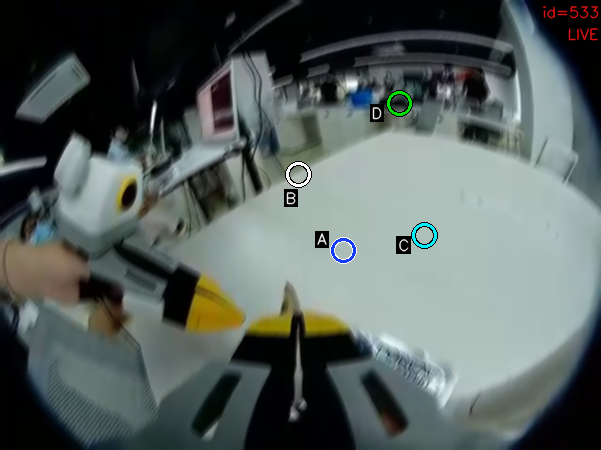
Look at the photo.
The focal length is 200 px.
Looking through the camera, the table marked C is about 25.8cm away.
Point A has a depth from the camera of 27.8cm.
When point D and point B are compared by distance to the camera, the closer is point B.
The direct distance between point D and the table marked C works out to 236.5cm.
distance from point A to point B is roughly 34.4cm
